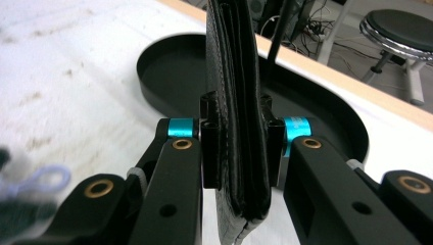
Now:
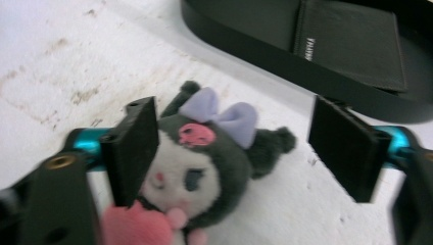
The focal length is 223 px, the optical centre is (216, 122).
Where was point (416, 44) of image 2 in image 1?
[328, 126]
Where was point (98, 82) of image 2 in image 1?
[53, 132]
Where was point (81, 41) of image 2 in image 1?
[52, 96]
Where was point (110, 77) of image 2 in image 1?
[65, 129]
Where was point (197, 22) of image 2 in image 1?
[145, 93]
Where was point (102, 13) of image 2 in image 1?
[78, 75]
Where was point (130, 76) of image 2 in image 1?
[81, 130]
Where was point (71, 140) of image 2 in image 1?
on the gripper
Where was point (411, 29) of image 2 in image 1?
[327, 113]
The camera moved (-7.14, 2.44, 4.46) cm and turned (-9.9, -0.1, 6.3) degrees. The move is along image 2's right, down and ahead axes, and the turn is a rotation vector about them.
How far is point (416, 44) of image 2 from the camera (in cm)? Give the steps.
In image 1: (328, 126)
Lens distortion: small
With the camera's turn undone = (328, 126) rotated by (9.9, 0.1, -6.3) degrees = (328, 75)
Disparity in x = 328 - 416 = -88 px
Pixels from centre = 328 - 216 = 112 px
Depth = (focal length * move right - pixels from centre * move ahead) / disparity = (223 * (-7.14) - 112 * 4.46) / (-88) = (-1592.22 - 499.52) / (-88) = -2091.74 / (-88) = 23.8 cm
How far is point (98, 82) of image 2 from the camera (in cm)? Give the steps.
In image 1: (53, 132)
Lens distortion: small
With the camera's turn undone = (53, 132) rotated by (9.9, 0.1, -6.3) degrees = (54, 111)
Disparity in x = 54 - 98 = -44 px
Pixels from centre = 54 - 216 = -162 px
Depth = (focal length * move right - pixels from centre * move ahead) / disparity = (223 * (-7.14) - (-162) * 4.46) / (-44) = (-1592.22 - (-722.52)) / (-44) = -869.7 / (-44) = 19.8 cm
